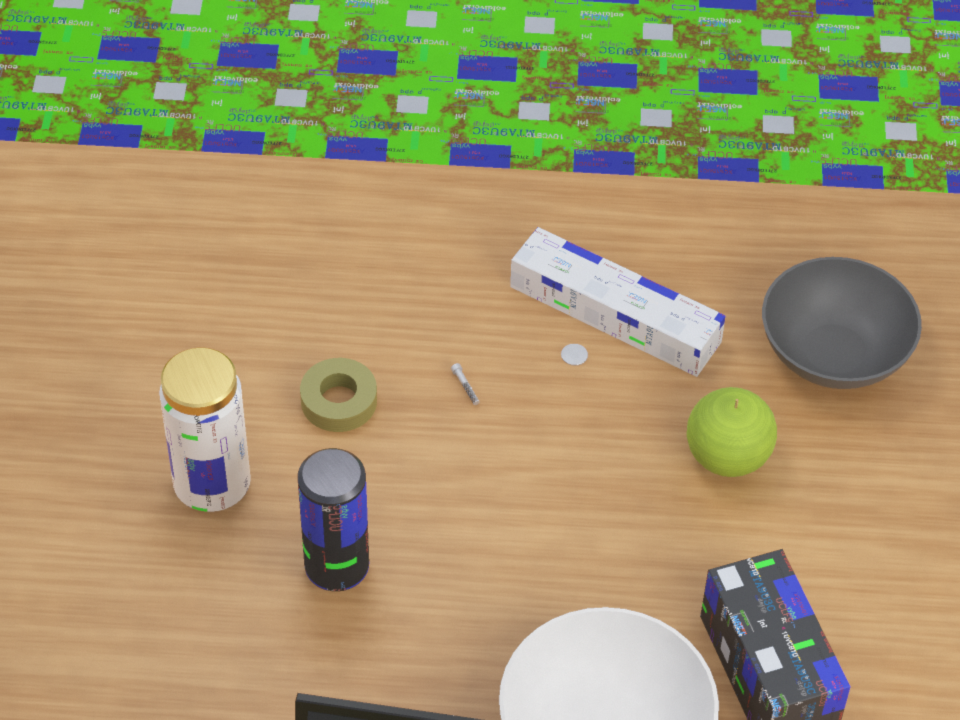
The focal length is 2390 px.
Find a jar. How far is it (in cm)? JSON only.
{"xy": [205, 429], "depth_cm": 188.7}
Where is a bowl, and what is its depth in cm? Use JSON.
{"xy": [841, 322], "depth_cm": 211.3}
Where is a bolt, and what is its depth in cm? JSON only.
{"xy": [464, 382], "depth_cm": 206.2}
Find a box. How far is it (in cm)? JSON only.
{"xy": [772, 641], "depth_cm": 183.3}
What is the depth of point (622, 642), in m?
1.887
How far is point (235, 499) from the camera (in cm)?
197.8
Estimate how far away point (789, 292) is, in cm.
210.3
